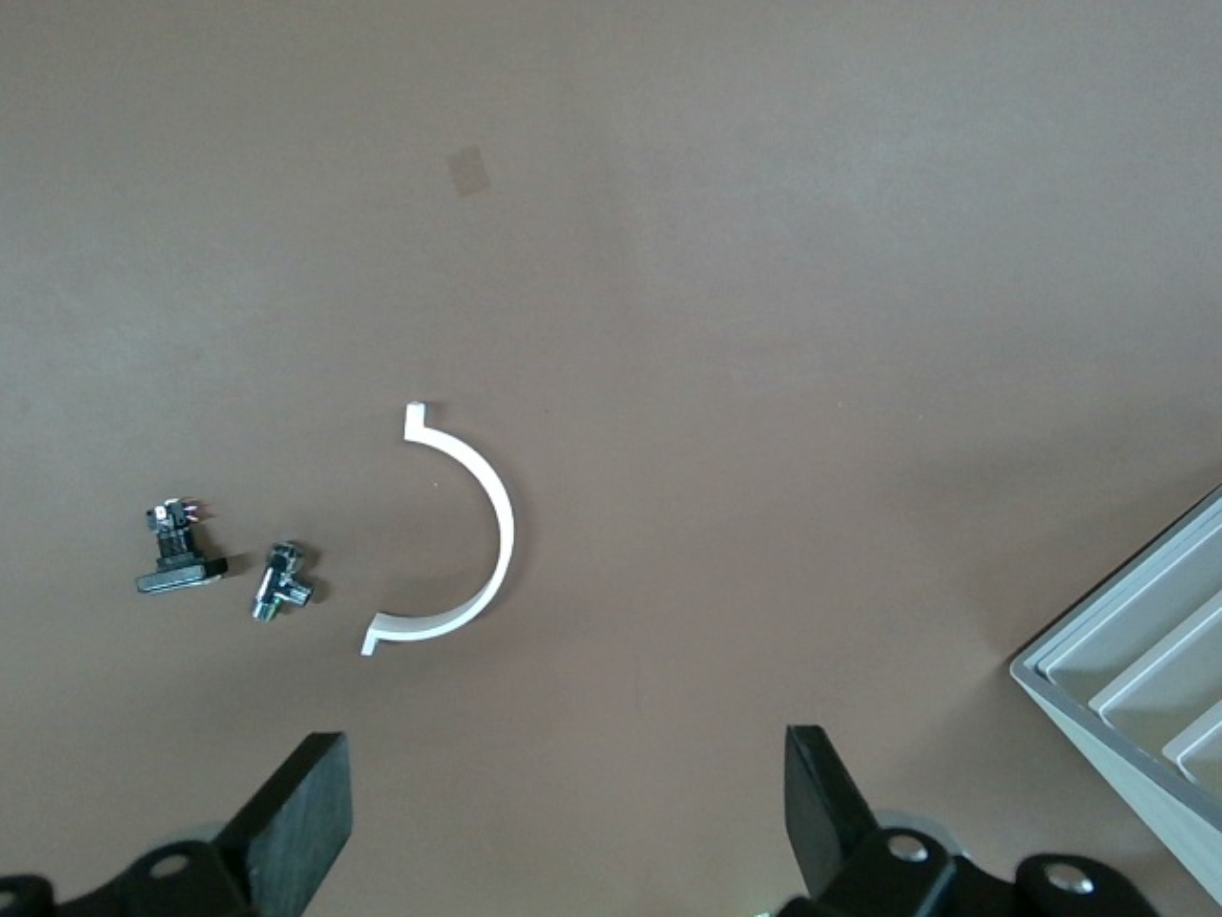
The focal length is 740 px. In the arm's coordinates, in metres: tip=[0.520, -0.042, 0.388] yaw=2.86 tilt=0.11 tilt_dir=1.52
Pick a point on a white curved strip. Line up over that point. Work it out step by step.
White curved strip: at (388, 625)
Where the gripper would land: (589, 446)
Offset right in the picture ≈ -0.158 m
Offset up in the picture ≈ -0.134 m
Picture right, in the arm's axes = (cos(yaw), sin(yaw)) = (cos(2.86), sin(2.86)) = (-0.961, 0.278)
Picture up, in the arm's axes = (-sin(yaw), cos(yaw)) = (-0.278, -0.961)
Move = offset right × picture right + offset up × picture up = -0.158 × (-0.961, 0.278) + (-0.134) × (-0.278, -0.961) = (0.189, 0.085) m
Goal = tip + move = (0.520, -0.042) + (0.189, 0.085) = (0.709, 0.043) m
Length of the move = √(0.189² + 0.085²) = 0.207 m
Lined up before moving (within 0.02 m)? 0.207 ≥ 0.02, so no
